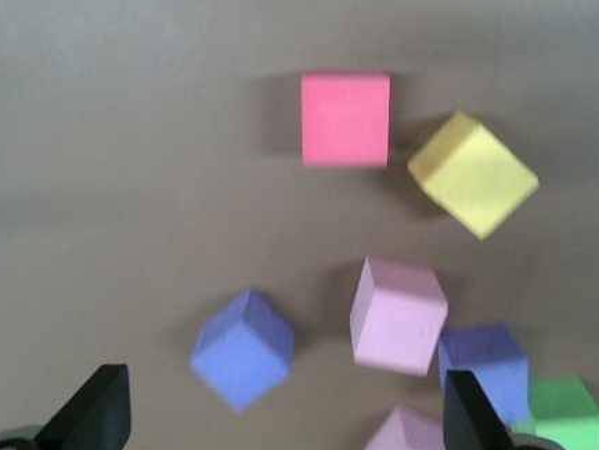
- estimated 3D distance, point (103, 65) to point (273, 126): 13.9 cm.
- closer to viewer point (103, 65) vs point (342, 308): Point (103, 65).
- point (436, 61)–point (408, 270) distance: 17.4 cm.
